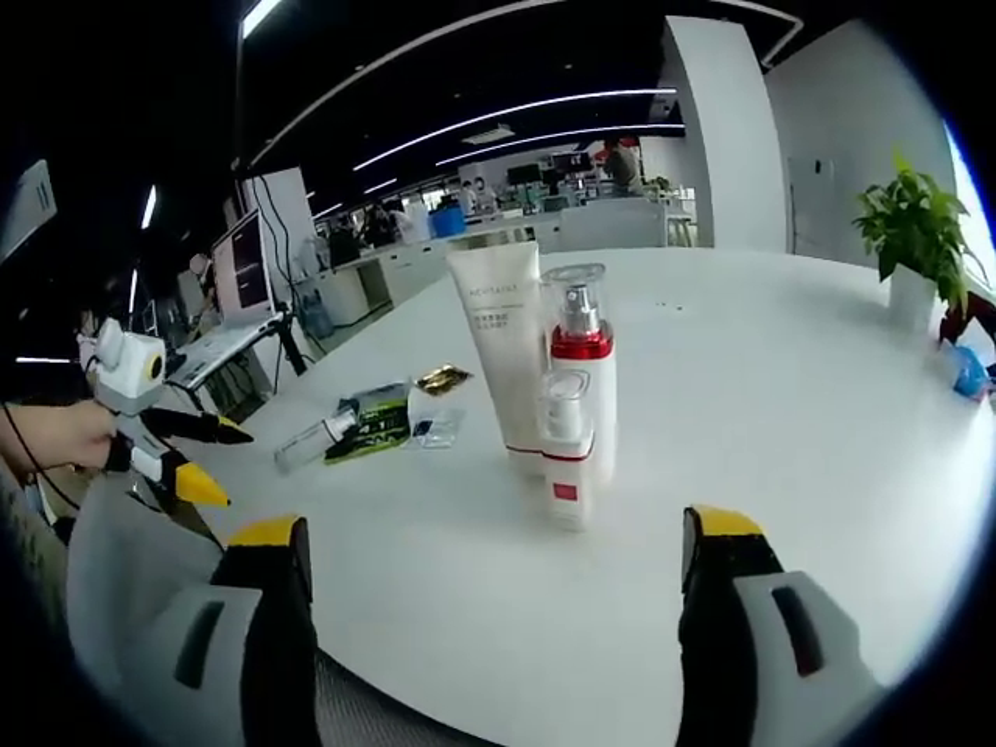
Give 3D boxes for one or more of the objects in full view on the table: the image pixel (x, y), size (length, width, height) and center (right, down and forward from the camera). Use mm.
red and white bottle: [568, 436], [31, 25, 121], [45, 60, 191] mm

